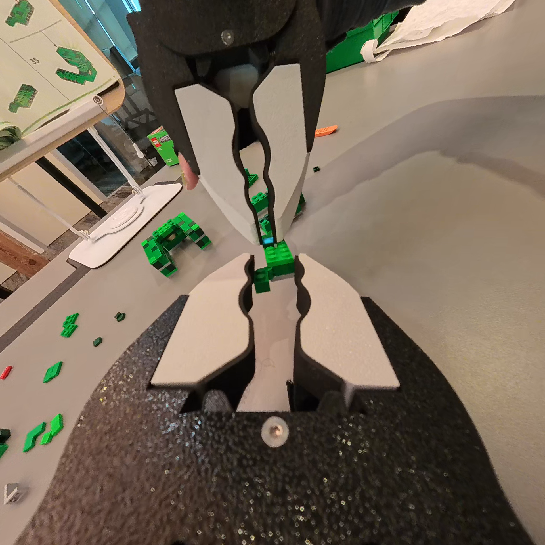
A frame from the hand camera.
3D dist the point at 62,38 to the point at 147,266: 36.9 centimeters
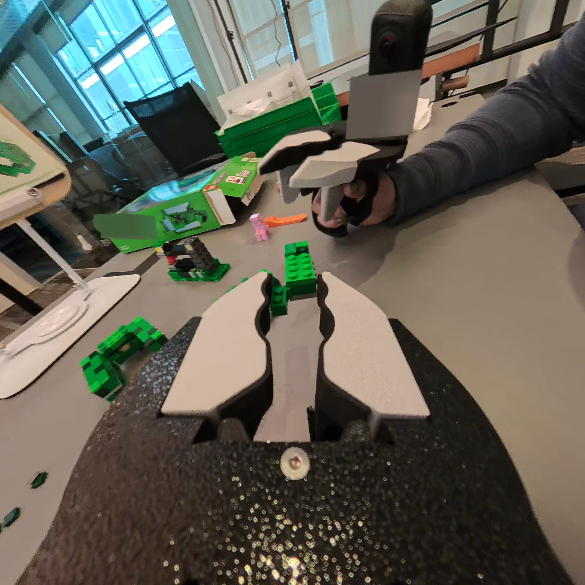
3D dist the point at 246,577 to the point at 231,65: 486.6 centimeters
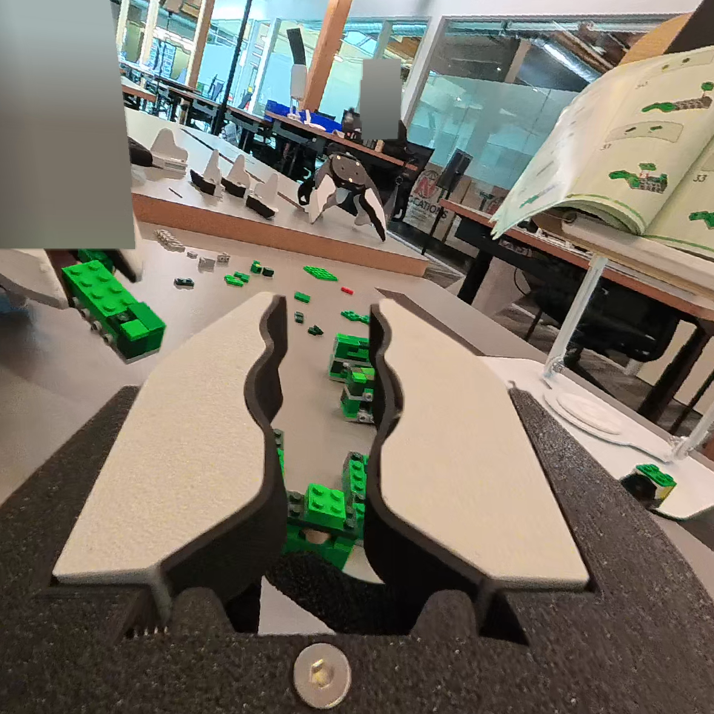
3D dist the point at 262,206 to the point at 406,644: 67.4 centimeters
